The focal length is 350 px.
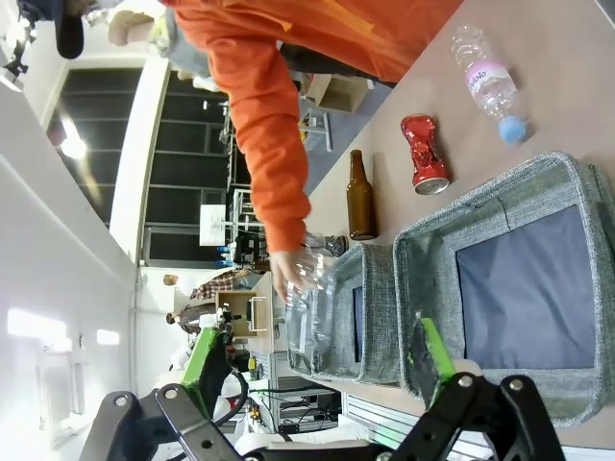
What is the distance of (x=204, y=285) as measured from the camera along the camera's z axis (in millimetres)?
4012

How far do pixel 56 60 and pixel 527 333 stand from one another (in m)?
6.163

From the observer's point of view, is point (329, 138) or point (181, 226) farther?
point (181, 226)

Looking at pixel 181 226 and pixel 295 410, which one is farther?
pixel 181 226

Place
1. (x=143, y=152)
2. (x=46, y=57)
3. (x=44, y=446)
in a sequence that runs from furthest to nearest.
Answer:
(x=143, y=152) > (x=46, y=57) > (x=44, y=446)

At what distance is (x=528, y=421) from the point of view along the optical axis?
2.86 inches

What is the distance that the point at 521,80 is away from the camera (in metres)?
0.331

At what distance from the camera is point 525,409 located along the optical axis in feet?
0.252

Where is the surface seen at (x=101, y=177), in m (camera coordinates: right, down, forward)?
(-3.436, -0.988, 5.047)

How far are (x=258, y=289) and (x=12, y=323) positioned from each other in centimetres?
184.3

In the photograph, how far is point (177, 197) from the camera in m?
5.722

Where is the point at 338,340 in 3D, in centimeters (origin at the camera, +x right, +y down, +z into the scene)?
(6.8, 23.0, 74.7)

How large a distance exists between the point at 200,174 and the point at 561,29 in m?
6.099

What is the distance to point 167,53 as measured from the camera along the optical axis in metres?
1.216

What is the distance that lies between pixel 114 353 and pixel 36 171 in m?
2.739

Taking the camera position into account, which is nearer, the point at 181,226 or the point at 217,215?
the point at 217,215

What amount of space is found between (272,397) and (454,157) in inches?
86.24

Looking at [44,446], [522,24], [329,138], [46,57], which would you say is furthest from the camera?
[46,57]

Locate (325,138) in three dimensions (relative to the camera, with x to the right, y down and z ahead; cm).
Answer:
(16.3, -91.7, 318.3)

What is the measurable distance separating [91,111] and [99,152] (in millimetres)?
891

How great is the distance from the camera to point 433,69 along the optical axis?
501 mm

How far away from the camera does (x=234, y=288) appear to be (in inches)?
157.87

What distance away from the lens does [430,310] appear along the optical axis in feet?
1.504
